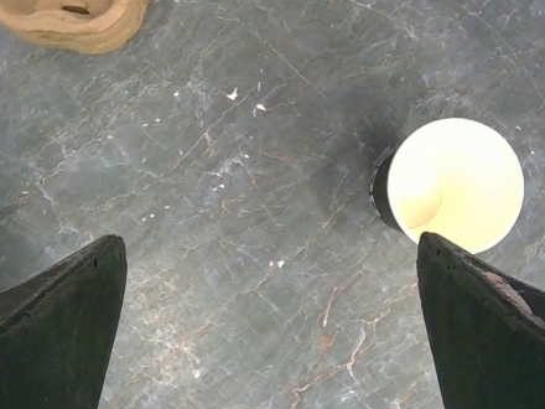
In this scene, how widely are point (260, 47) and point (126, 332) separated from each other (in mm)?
256

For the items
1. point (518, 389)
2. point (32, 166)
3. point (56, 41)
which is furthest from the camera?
point (32, 166)

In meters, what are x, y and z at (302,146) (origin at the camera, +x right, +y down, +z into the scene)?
(0.025, -0.048, 0.442)

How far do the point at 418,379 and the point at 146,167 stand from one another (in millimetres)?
282

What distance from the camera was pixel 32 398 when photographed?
0.308ft

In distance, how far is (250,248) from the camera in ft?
1.440

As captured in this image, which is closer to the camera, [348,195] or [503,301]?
[503,301]

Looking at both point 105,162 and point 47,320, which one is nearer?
point 47,320

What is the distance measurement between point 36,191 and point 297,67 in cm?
23.5

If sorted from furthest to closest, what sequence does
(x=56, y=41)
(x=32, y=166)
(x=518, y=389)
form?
(x=32, y=166) > (x=56, y=41) > (x=518, y=389)

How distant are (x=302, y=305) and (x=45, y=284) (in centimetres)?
34.8

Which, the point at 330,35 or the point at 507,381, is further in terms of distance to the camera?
the point at 330,35

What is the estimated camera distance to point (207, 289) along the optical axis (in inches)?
17.18

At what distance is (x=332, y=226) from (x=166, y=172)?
0.142 metres

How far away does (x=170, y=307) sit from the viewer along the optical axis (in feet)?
1.425

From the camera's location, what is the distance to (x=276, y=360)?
0.439 m

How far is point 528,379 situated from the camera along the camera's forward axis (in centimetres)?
8.5

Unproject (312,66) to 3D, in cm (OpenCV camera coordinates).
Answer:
(3.4, -11.6, 44.4)

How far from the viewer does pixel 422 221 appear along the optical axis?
1.219 ft

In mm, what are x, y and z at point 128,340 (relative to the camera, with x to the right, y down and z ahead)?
(-115, 107, 432)

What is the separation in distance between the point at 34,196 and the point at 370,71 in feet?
0.965

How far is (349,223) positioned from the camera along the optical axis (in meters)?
0.445

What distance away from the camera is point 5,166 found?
42.7cm
